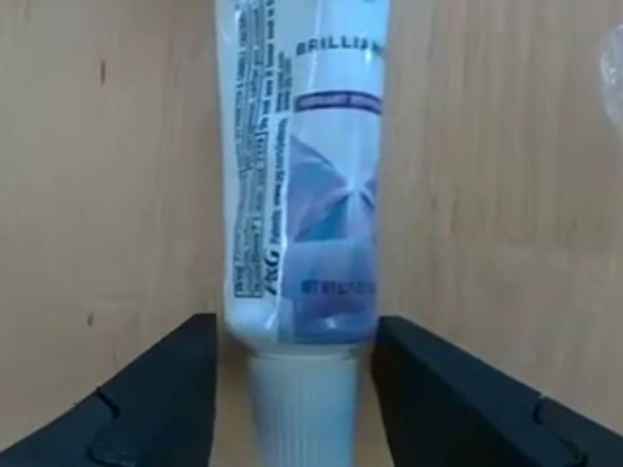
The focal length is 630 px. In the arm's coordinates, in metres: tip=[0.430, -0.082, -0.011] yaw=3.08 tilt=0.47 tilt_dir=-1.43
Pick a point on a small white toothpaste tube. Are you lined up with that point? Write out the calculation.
Small white toothpaste tube: pixel (300, 168)
Where the gripper would land: (295, 341)
Gap right in the image ≈ 0.002 m
Gap up in the image ≈ 0.024 m
Image right, in the arm's axes = (cos(yaw), sin(yaw)) = (cos(3.08), sin(3.08)) = (-0.998, 0.062)
Image up, in the arm's axes = (-sin(yaw), cos(yaw)) = (-0.062, -0.998)
Move = gap right * image right + gap up * image up = 0.002 * (-0.998, 0.062) + 0.024 * (-0.062, -0.998) = (-0.003, -0.024) m
New position = tip + move = (0.430, -0.082) + (-0.003, -0.024) = (0.427, -0.106) m
Distance to move = sqrt((-0.003)^2 + (-0.024)^2) = 0.024 m
Lined up (within 0.02 m)? 0.024 >= 0.02, so no
